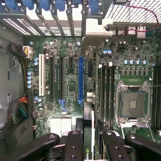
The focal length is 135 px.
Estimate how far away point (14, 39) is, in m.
0.245
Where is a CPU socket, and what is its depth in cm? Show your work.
Location: (132, 103)
Edges: (115, 103), (149, 103)
Size in pixels = 149 - 115 = 34 px
Actual size ~ 7.7 cm
Depth = focal length * actual size / size in pixels = 135 * 7.7 / 34 = 30.6 cm
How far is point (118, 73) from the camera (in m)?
0.292
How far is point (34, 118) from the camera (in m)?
0.293
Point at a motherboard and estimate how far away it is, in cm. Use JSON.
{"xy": [68, 96], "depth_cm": 29.2}
